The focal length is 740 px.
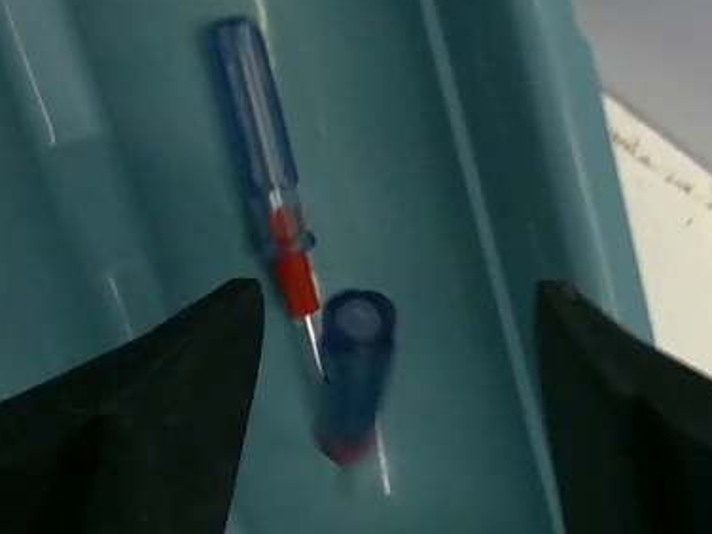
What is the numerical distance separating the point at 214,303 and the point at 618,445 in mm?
73

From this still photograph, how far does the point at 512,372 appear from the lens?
25.3cm

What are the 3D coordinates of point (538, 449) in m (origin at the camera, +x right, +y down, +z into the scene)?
(0.064, 0.063, 0.256)

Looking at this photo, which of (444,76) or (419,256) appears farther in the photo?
(419,256)

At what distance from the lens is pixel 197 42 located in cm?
23.9

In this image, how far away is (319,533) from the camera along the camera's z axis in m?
0.275

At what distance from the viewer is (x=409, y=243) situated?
0.848 feet

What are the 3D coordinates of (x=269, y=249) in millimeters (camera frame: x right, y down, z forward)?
(-28, -6, 246)

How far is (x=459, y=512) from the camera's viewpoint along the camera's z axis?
0.280m

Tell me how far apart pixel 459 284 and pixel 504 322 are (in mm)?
21

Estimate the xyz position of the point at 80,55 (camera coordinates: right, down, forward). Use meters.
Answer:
(-0.072, -0.056, 0.197)

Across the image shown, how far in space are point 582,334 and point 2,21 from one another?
0.528 ft

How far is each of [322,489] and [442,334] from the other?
7.0cm

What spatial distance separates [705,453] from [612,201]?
16.6cm

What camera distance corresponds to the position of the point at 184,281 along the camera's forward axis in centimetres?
25.0

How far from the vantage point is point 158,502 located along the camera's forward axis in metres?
0.096

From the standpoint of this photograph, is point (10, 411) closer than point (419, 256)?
Yes

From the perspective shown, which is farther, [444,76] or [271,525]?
[271,525]

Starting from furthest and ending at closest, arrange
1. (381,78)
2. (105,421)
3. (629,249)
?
1. (381,78)
2. (629,249)
3. (105,421)

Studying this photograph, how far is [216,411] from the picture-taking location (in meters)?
0.119

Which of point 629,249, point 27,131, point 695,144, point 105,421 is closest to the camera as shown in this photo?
point 105,421

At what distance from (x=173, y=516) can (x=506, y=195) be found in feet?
0.505

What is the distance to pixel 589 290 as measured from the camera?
0.705 feet
